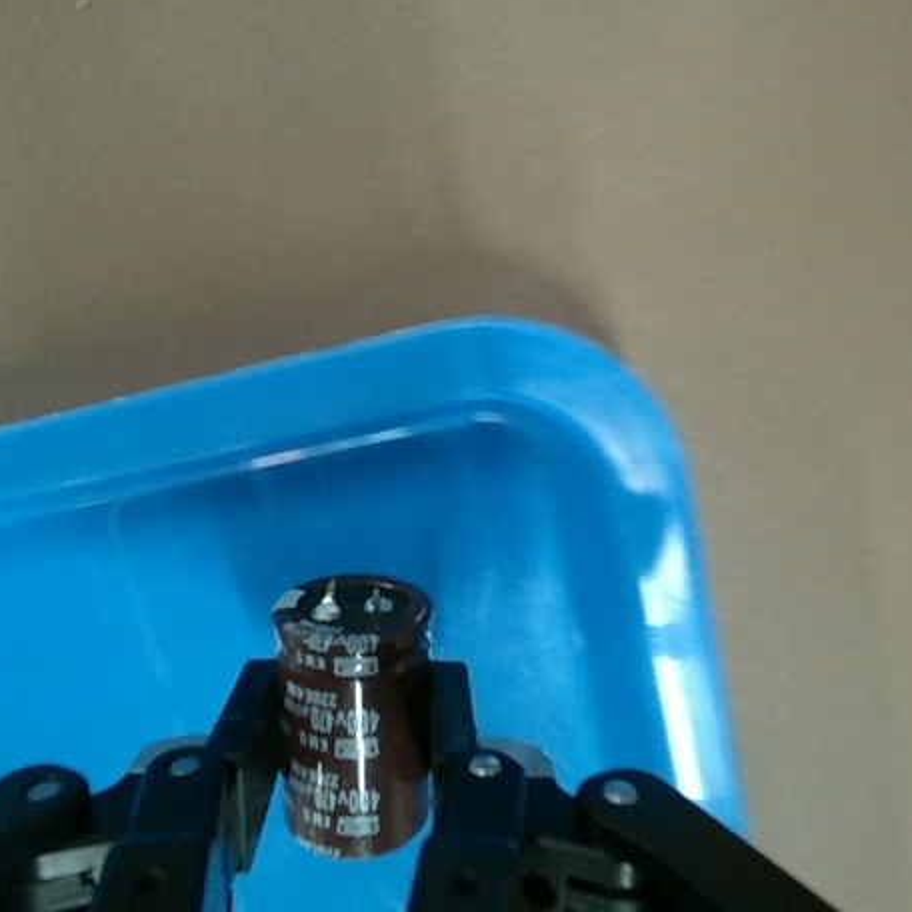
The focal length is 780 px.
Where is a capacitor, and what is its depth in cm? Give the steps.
Position in the image: (351, 719)
Edge pixels: (352, 577), (352, 859)
Size in the image = 859 − 577 = 282 px
Physical size ≈ 5.0 cm
Depth = focal length × physical size ÷ size in the image = 780 × 5.0 ÷ 282 = 13.8 cm
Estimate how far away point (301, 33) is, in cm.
15.6
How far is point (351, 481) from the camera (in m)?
0.17
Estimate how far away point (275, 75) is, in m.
0.16
